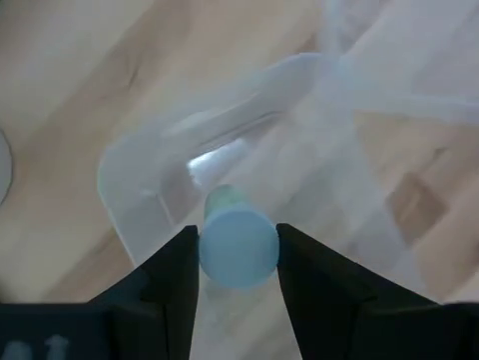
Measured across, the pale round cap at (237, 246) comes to 2.3 centimetres.
